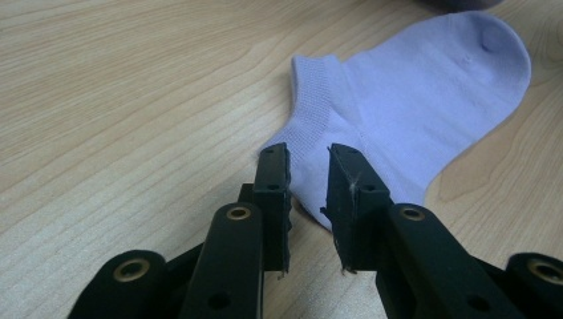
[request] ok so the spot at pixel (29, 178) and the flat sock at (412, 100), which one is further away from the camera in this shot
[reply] The flat sock at (412, 100) is further.
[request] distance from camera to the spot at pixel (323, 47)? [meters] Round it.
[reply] I'd estimate 0.18 meters.
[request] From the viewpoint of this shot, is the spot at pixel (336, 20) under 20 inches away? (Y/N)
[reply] Y
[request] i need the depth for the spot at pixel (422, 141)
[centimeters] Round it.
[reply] Its depth is about 15 centimeters.
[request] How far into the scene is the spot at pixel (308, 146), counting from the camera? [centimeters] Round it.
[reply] Approximately 13 centimeters.
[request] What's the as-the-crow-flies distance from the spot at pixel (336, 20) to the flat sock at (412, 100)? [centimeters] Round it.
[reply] About 8 centimeters apart.
